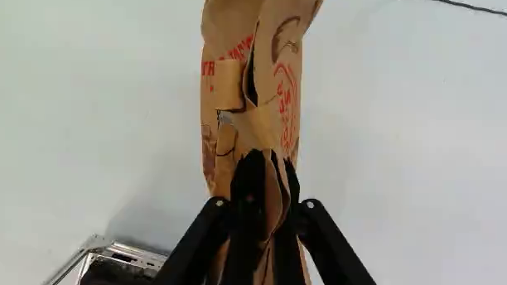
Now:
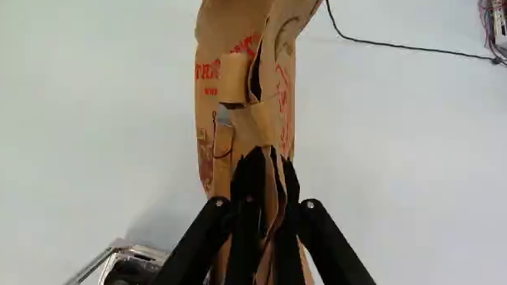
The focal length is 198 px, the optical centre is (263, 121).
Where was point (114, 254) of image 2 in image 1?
[90, 254]
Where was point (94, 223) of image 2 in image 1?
[69, 215]
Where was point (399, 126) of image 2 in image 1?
[440, 113]
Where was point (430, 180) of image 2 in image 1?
[464, 179]
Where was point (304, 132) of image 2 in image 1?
[318, 117]
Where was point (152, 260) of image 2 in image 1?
[133, 261]
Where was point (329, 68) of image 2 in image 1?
[360, 31]
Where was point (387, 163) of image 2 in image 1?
[417, 158]
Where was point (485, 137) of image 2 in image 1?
out of view
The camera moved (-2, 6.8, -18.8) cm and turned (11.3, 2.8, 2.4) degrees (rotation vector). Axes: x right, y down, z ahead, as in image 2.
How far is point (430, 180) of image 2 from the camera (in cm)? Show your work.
Match in image 1: (464, 179)
Lens distortion: too large to triangulate
Depth by eye ≈ 96.7 cm
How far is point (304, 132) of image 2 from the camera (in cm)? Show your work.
Match in image 1: (318, 117)
Lens distortion: small
Without the rotation = (318, 117) rotated by (-11.3, -2.8, -2.4) degrees = (309, 154)
Disparity in y = 154 - 132 = 22 px
Pixels from centre = 154 - 121 = 33 px
Depth = (focal length × move down - pixels from centre × move ahead) / disparity = (198 × 6.8 - 33 × (-18.8)) / 22 = (1346.4 - (-620.4)) / 22 = 1966.8 / 22 = 89.4 cm
